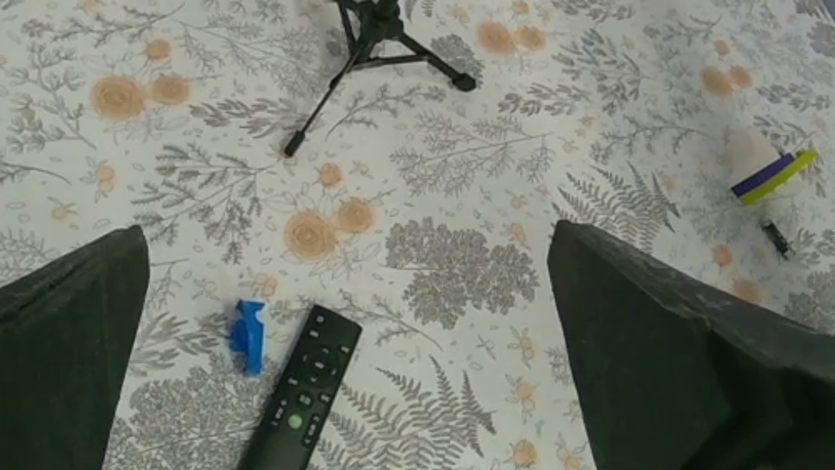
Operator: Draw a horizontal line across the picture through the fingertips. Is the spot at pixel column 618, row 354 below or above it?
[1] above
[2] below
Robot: [2]
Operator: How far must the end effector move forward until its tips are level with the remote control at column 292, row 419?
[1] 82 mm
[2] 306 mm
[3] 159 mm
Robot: [1]
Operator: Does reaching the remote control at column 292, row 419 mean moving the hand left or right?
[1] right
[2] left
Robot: [2]
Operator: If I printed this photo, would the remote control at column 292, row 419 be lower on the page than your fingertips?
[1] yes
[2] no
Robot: [1]
